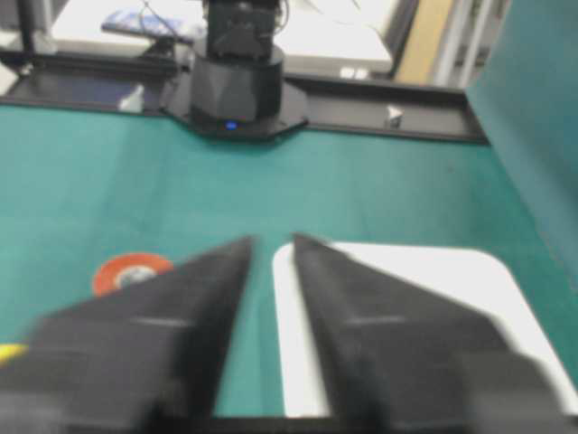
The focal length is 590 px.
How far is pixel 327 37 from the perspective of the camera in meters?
1.233

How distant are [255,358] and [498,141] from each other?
503 mm

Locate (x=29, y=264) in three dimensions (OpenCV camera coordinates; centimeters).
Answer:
(-23.2, 3.5, 52.7)

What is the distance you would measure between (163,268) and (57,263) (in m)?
0.455

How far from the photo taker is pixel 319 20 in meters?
1.315

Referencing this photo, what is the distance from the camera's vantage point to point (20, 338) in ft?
0.272

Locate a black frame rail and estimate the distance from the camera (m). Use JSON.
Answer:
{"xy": [388, 100], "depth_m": 0.918}

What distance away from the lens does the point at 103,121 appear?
2.465ft

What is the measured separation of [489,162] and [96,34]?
0.716 metres

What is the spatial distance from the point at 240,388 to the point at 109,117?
0.451 metres

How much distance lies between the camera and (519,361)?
0.080 metres

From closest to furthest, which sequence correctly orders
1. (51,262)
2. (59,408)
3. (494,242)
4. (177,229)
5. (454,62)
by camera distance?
(59,408) → (51,262) → (177,229) → (494,242) → (454,62)

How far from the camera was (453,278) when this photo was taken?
0.538m

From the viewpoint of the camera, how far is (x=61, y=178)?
2.095 ft

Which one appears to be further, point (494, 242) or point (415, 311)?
point (494, 242)

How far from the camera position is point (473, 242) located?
0.645m

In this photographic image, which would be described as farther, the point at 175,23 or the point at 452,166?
the point at 175,23

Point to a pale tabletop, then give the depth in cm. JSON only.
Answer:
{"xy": [334, 37], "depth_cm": 123.9}

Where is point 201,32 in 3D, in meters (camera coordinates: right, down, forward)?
(-0.156, -0.354, 1.075)
